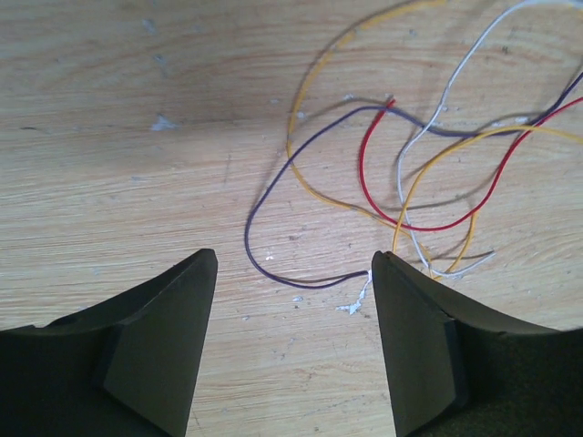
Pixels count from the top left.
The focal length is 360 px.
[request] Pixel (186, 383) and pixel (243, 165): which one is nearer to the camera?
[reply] Of pixel (186, 383) and pixel (243, 165), the lower depth value goes to pixel (186, 383).
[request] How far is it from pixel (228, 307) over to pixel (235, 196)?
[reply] As the crow flies, pixel (228, 307) to pixel (235, 196) is 7.5 cm.
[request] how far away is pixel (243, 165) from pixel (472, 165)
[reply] Pixel (472, 165) and pixel (243, 165) sit about 13.4 cm from each other.
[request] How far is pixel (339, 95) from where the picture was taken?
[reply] The distance between the lens and pixel (339, 95) is 18.2 cm.
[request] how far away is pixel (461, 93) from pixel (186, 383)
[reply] The straight-line distance between pixel (186, 383) and pixel (461, 93) is 19.1 cm.
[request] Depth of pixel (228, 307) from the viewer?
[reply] Pixel (228, 307) appears at a camera distance of 22.4 cm.
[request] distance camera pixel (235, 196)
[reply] The range from the camera to pixel (235, 196) is 19.5 cm.
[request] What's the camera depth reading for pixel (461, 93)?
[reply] The camera sees pixel (461, 93) at a depth of 19.2 cm.
